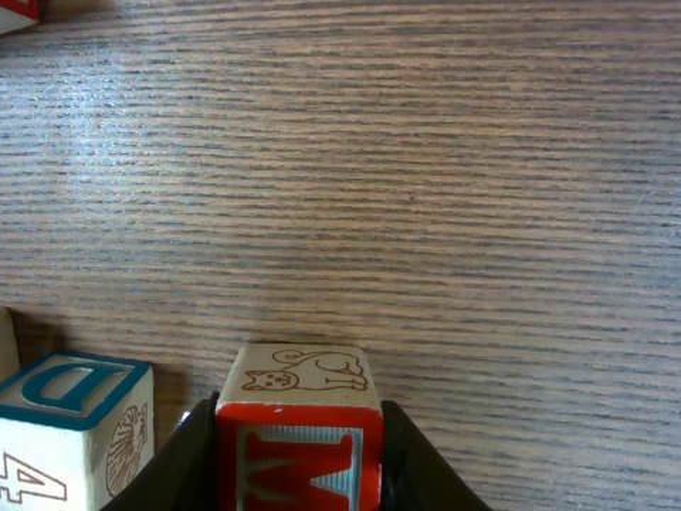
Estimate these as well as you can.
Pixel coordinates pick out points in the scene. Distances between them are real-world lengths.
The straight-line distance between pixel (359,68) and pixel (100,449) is 9.5 cm.
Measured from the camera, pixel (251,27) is 9.4 cm away.
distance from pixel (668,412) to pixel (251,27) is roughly 12.5 cm
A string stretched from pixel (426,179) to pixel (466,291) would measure 2.7 cm.
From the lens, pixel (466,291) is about 10.5 cm away.
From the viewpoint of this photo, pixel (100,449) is 9.1 cm away.
